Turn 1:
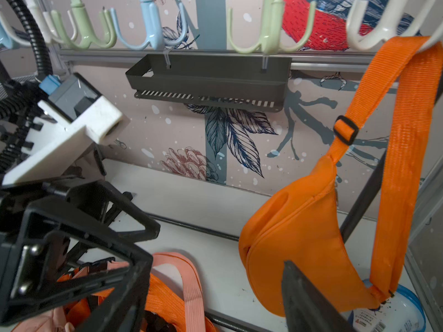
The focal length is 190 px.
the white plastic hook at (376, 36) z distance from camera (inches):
6.8
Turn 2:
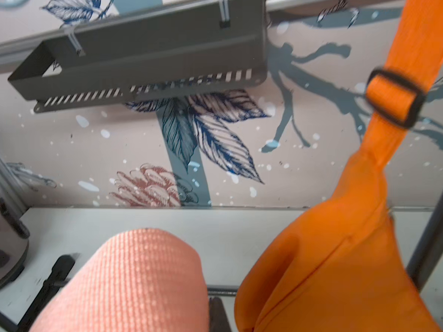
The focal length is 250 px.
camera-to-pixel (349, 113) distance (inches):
19.6
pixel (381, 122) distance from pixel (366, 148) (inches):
0.6
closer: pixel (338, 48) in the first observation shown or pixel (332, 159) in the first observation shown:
pixel (332, 159) in the first observation shown
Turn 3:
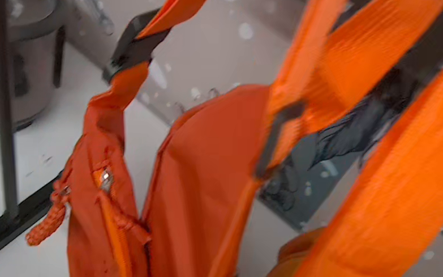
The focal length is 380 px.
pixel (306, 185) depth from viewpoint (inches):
25.4
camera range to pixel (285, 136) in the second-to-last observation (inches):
21.5
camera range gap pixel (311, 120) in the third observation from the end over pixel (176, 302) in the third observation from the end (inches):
6.4
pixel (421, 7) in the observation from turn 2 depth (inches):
4.3
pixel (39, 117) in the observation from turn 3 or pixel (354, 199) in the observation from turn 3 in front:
pixel (354, 199) in the observation from turn 3
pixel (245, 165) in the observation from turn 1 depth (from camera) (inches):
27.3
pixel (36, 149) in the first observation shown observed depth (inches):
5.5
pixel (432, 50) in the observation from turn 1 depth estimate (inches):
6.1
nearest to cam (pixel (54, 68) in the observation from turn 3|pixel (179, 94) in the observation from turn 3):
pixel (54, 68) in the observation from turn 3
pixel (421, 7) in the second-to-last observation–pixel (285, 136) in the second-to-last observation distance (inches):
17.3
